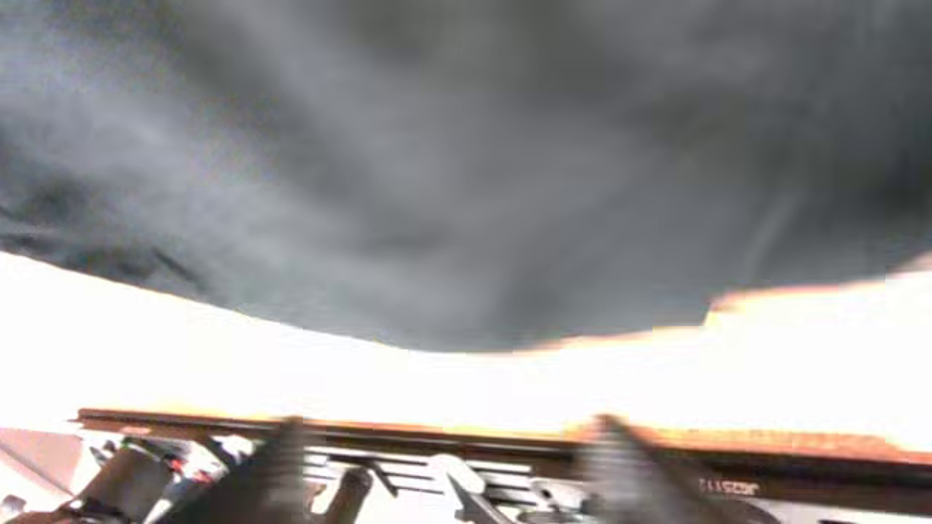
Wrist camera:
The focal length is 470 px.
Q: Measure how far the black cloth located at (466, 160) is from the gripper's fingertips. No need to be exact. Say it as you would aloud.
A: twelve centimetres
